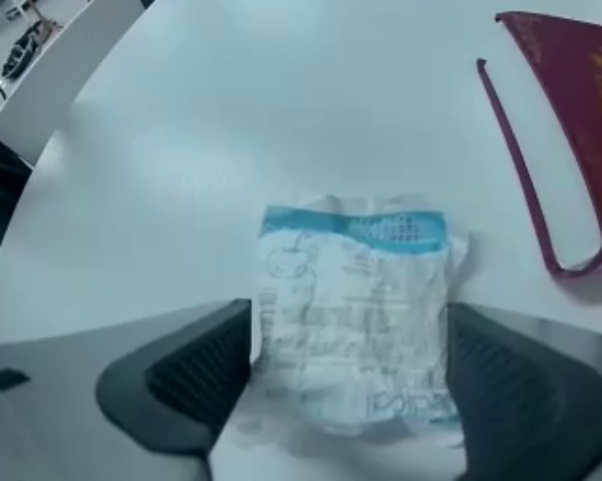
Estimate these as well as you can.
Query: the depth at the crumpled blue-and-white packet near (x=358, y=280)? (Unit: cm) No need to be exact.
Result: Roughly 11 cm from the viewpoint.
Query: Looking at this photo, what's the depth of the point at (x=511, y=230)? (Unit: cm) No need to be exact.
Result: Its depth is about 12 cm.
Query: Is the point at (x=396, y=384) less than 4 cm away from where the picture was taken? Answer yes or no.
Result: No
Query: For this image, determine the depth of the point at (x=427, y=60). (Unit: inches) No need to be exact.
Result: Looks like 6 in.
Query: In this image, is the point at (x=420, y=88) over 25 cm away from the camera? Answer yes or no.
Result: No
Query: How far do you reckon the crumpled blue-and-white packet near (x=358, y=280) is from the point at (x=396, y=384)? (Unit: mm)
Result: My estimate is 39 mm.
